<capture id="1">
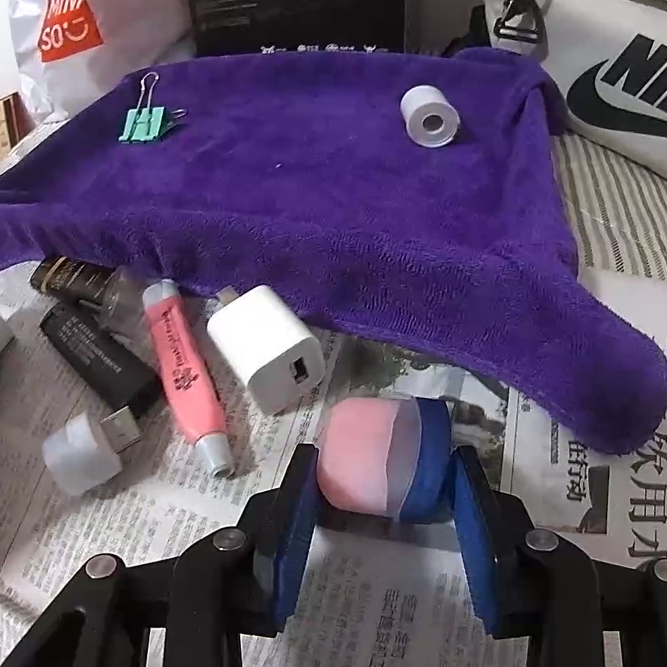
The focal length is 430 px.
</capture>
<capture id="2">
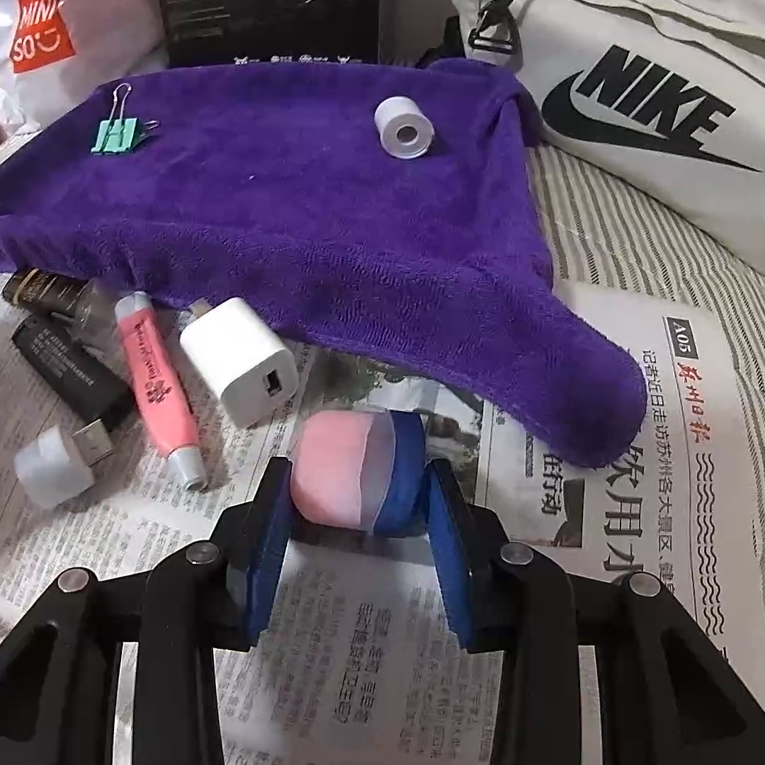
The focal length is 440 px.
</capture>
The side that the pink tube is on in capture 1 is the left.
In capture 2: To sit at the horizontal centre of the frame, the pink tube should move right.
